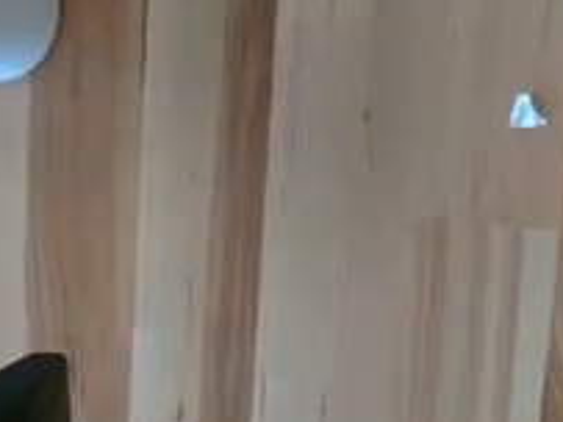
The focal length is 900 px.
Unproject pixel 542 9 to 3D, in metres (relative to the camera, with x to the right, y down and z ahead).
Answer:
(0.071, -0.054, 0.249)

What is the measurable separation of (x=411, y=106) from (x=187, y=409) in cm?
12.2

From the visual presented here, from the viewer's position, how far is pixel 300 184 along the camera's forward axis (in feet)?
0.905

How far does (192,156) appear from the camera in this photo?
287 millimetres

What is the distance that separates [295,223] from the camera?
0.277 meters

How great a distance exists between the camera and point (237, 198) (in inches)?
11.16

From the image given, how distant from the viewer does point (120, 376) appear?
0.302 metres

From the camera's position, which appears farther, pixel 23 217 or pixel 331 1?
pixel 23 217

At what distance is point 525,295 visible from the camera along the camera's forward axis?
255 millimetres

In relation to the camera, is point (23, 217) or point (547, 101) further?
point (23, 217)

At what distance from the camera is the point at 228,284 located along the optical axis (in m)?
0.286

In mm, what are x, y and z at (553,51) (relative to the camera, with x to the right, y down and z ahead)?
(74, -43, 249)

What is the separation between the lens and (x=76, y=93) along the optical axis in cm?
30.0

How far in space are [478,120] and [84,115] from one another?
12.9 cm

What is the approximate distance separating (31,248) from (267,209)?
8.9cm

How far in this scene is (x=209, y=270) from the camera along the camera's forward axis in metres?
0.288

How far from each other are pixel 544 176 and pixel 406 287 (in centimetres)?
5.0

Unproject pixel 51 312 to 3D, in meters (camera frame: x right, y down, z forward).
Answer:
(-0.080, 0.035, 0.310)

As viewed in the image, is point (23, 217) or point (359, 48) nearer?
point (359, 48)

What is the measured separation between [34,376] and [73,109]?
212 millimetres

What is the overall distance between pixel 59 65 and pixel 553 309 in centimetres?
17.6
